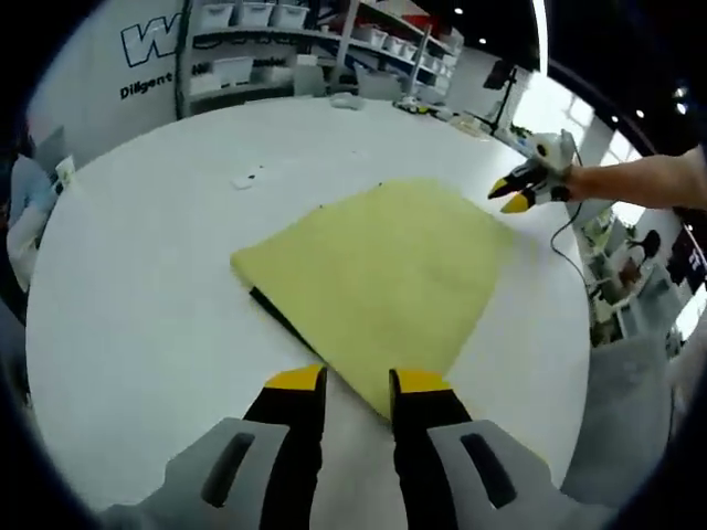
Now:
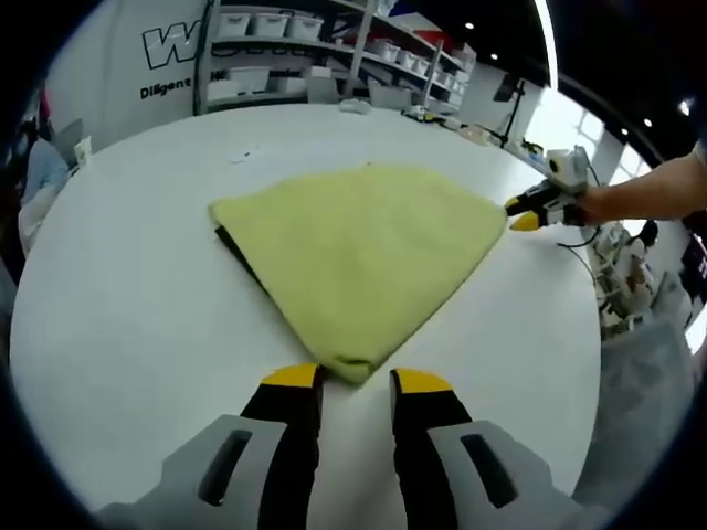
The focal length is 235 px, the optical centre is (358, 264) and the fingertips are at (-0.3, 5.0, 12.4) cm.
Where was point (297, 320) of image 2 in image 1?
[343, 369]
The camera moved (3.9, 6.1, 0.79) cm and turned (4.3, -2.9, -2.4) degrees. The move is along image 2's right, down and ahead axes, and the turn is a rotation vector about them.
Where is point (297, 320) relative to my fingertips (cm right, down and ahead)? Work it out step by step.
Match in image 1: (343, 369)
Lens distortion: too large to triangulate
Depth by eye ≈ 13.6 cm
Right of the camera ≈ -3.7 cm
Down from the camera ≈ 3.4 cm
Offset = (right, down, depth) − fingertips = (-3.7, 3.4, 13.6) − (-0.3, 5.0, 12.4) = (-3.4, -1.6, 1.2) cm
Between the fingers? maybe
